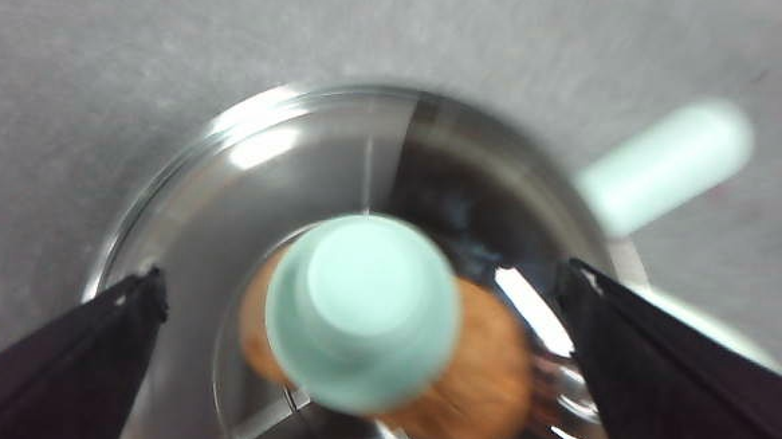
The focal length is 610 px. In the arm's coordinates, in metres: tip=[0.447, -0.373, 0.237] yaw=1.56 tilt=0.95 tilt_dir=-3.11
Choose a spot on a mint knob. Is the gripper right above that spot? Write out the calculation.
Mint knob: pixel (364, 310)
Spot straight below the gripper: (371, 302)
Offset right in the image ≈ -0.002 m
Offset up in the image ≈ -0.002 m
Image right, in the arm's axes = (cos(yaw), sin(yaw)) = (cos(1.56), sin(1.56)) = (0.011, 1.000)
Image up, in the arm's axes = (-sin(yaw), cos(yaw)) = (-1.000, 0.011)
Move = offset right × image right + offset up × image up = -0.002 × (0.011, 1.000) + (-0.002) × (-1.000, 0.011) = (0.002, -0.002) m
Target = tip + move = (0.447, -0.373) + (0.002, -0.002) = (0.449, -0.375) m
Distance to move = √(0.002² + (-0.002)²) = 0.003 m
Lined up (within 0.02 m)? 0.003 < 0.02, so yes
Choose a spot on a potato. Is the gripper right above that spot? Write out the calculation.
Potato: pixel (460, 377)
Spot straight below the gripper: (371, 302)
Offset right in the image ≈ 0.021 m
Offset up in the image ≈ -0.006 m
Image right, in the arm's axes = (cos(yaw), sin(yaw)) = (cos(1.56), sin(1.56)) = (0.011, 1.000)
Image up, in the arm's axes = (-sin(yaw), cos(yaw)) = (-1.000, 0.011)
Move = offset right × image right + offset up × image up = 0.021 × (0.011, 1.000) + (-0.006) × (-1.000, 0.011) = (0.006, 0.021) m
Target = tip + move = (0.447, -0.373) + (0.006, 0.021) = (0.453, -0.352) m
Distance to move = √(0.006² + 0.021²) = 0.022 m
Lined up (within 0.02 m)? 0.022 ≥ 0.02, so no
